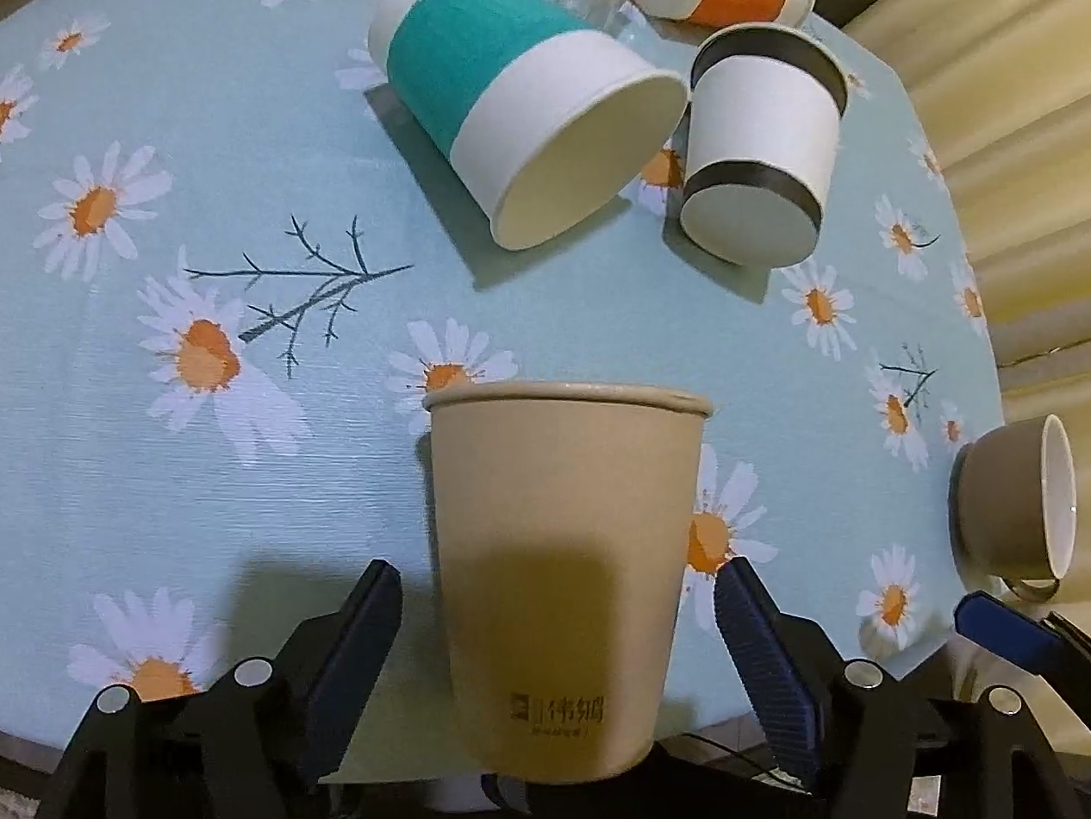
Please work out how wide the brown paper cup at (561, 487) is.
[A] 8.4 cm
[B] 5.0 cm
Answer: B
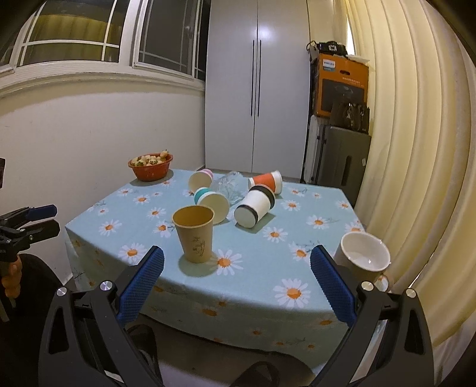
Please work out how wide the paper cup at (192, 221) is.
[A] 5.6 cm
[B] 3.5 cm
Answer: A
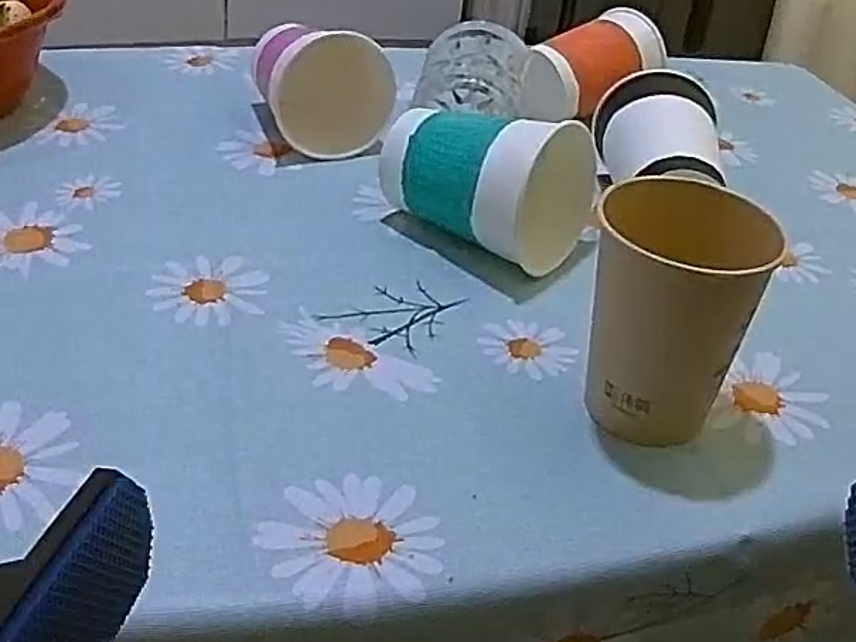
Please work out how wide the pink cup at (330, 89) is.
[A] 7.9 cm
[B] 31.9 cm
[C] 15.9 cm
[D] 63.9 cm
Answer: A
